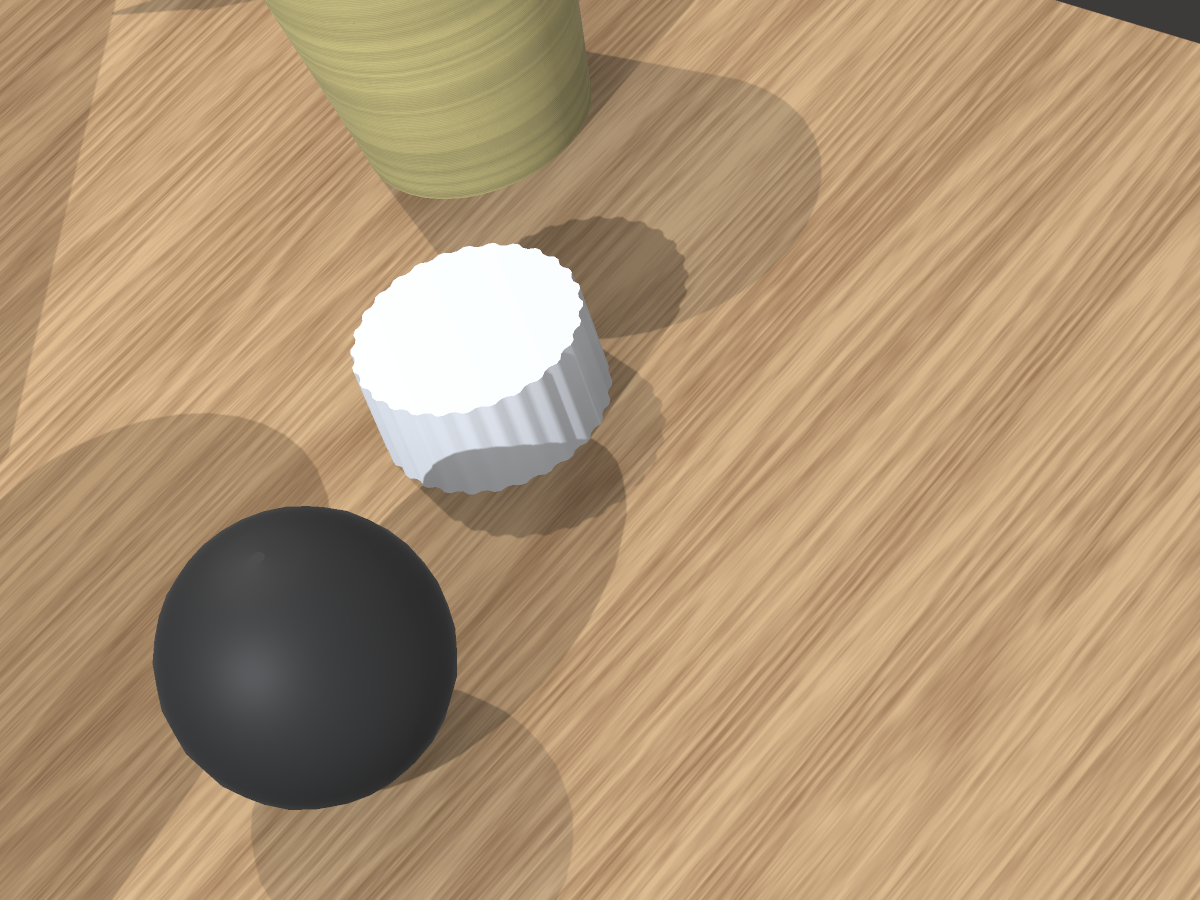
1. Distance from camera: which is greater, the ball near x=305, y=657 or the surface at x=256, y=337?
the surface at x=256, y=337
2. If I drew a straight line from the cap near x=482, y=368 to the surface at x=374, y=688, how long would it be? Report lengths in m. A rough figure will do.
0.10 m
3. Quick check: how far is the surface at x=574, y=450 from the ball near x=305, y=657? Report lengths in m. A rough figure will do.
0.11 m
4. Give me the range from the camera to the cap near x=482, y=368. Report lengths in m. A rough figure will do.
0.72 m
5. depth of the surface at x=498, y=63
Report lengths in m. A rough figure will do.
0.77 m
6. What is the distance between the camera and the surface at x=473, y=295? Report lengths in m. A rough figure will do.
0.74 m
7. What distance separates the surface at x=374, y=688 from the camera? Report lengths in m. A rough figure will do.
0.65 m
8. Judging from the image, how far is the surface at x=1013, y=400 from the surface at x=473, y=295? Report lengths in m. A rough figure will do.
0.11 m
